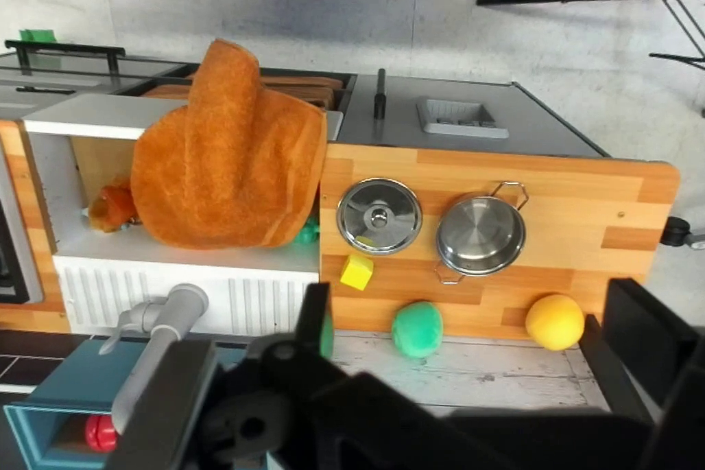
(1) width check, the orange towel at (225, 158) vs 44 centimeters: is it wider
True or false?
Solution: false
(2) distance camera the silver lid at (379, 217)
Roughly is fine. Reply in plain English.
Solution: It's roughly 58 centimeters from the lens.
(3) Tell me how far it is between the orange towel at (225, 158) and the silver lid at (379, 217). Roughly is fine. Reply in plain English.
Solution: The distance is about 18 centimeters.
